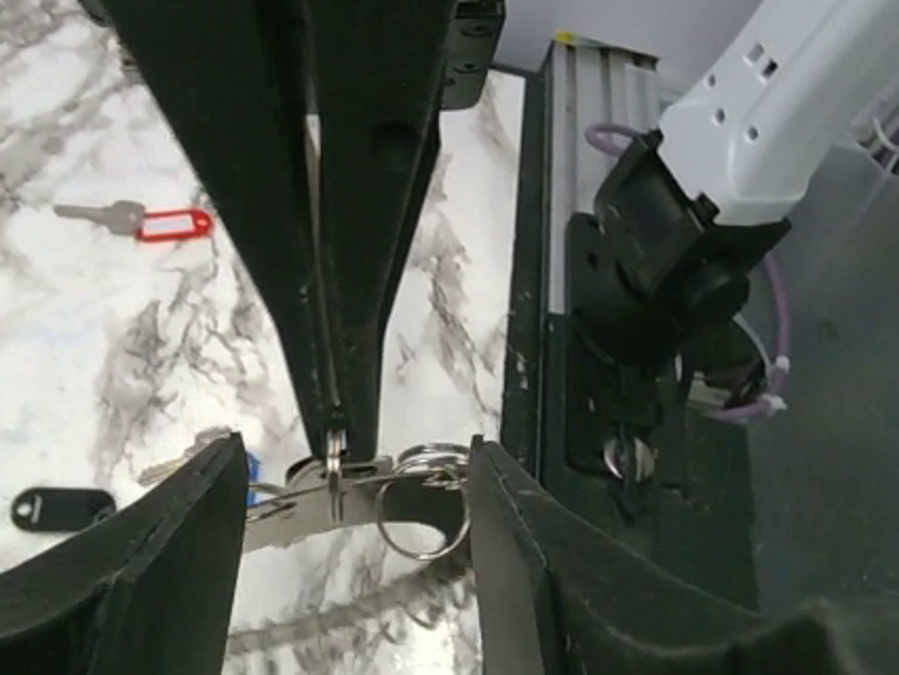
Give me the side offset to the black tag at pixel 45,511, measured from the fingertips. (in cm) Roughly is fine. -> 16 centimetres to the left.
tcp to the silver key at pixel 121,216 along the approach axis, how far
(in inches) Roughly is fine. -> ~12 inches.
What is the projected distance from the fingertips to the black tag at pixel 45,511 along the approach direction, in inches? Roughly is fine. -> ~4 inches.
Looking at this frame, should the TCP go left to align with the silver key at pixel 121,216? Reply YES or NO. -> YES.
